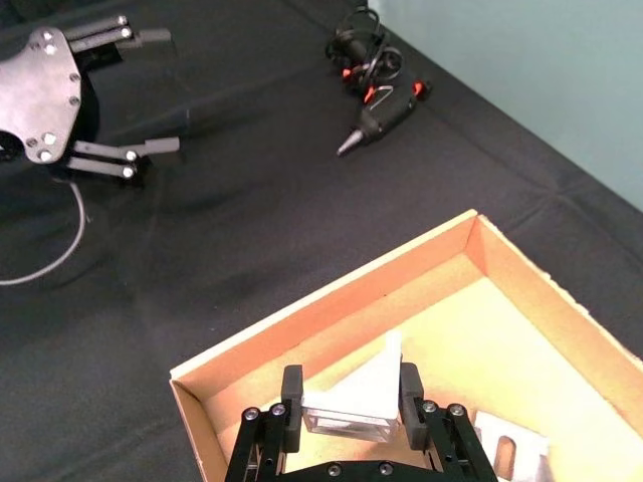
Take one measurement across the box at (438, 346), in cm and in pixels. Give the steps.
Real size ≈ 20.5 cm
Opposite edges: (215, 346), (621, 346)
Size in the image = 621 - 215 = 406 px
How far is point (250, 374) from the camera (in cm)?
23.5
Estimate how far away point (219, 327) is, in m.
0.26
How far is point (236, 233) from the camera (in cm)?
29.7
